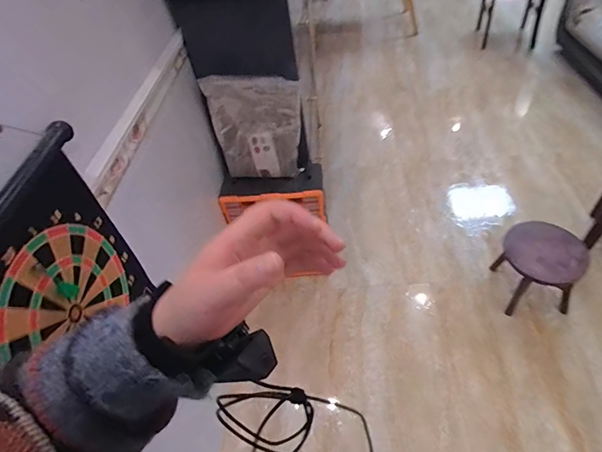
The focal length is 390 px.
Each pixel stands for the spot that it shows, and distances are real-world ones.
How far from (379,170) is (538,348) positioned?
3.862 feet

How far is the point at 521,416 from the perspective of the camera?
4.226 feet

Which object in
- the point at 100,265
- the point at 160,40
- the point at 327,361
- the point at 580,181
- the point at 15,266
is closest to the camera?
the point at 15,266

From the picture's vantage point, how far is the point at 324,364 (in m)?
1.513

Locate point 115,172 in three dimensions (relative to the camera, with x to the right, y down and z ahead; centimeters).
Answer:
(-36.7, -10.6, 80.0)

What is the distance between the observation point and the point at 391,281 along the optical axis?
1.678 meters

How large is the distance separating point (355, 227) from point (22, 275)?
1.513 metres

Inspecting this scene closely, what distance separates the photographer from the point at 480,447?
49.87 inches

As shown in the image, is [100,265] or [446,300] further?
[446,300]

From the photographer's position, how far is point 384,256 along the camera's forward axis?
69.53 inches

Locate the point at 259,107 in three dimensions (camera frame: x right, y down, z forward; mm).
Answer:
(-137, -406, 1334)

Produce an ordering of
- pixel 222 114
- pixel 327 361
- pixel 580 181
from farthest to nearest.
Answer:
pixel 580 181
pixel 327 361
pixel 222 114

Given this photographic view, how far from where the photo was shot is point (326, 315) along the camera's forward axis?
1.649 m

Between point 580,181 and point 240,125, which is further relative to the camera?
point 580,181

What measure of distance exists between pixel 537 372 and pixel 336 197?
4.031 ft

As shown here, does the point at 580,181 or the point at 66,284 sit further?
the point at 580,181

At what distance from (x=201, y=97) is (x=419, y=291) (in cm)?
112.2

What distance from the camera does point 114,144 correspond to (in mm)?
809

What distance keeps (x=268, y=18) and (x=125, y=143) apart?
2.321ft

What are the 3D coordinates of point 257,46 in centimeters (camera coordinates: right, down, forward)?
(-14.7, -61.4, 133.0)

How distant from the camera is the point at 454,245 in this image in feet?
5.844

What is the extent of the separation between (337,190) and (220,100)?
1.005m

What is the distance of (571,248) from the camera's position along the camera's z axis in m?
1.357
